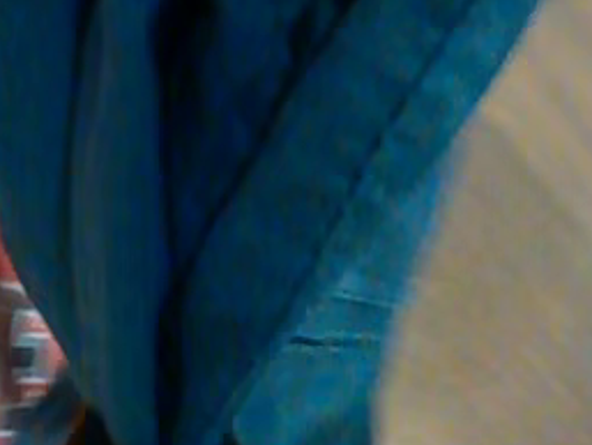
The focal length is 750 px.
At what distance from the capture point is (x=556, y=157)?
0.48 metres

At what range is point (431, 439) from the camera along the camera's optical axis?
454mm

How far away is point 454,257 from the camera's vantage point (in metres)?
0.45

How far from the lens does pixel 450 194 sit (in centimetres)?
44.9

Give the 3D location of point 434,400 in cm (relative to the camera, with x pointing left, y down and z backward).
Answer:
(-7.5, 9.9, -45.3)

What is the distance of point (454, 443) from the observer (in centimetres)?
46.1

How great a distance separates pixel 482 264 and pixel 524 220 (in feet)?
0.13

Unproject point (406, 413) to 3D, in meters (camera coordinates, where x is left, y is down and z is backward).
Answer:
(-0.058, 0.105, -0.446)

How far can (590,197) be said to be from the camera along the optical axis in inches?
19.48

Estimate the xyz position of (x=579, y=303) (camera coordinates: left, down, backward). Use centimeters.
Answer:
(-16.7, 4.7, -49.5)

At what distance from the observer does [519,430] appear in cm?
48.1

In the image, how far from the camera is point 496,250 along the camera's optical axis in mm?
466

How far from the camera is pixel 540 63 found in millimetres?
472

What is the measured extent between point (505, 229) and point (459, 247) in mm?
33
